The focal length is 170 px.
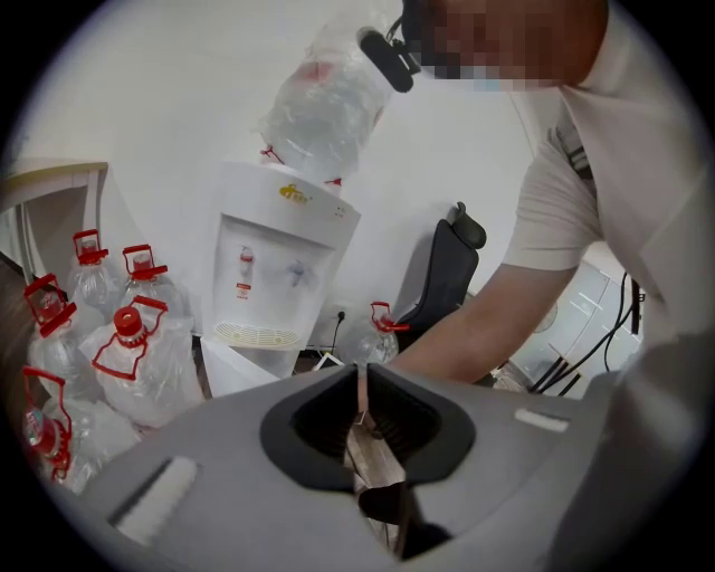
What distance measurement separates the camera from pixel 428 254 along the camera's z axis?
908 mm

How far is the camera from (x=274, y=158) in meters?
0.30

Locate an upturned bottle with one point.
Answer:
[330,101]

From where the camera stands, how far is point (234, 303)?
1.198 feet

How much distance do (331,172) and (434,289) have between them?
0.69 metres

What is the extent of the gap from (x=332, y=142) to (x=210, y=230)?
0.31 metres

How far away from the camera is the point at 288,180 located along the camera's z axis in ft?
0.86

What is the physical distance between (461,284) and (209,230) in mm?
1151

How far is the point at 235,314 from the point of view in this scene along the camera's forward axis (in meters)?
0.38

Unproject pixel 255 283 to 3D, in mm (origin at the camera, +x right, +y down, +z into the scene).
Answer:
(-250, -3, 364)

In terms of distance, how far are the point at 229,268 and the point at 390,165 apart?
2.161 ft

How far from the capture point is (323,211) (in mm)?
319

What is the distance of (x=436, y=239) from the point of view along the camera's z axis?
722mm

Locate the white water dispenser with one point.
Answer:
[284,264]

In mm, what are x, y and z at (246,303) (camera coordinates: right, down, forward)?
(-290, 48, 381)

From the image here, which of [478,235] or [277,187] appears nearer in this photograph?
[277,187]

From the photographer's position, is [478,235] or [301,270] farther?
[478,235]

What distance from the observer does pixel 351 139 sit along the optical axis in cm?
31.8

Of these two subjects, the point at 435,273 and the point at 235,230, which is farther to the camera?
the point at 435,273
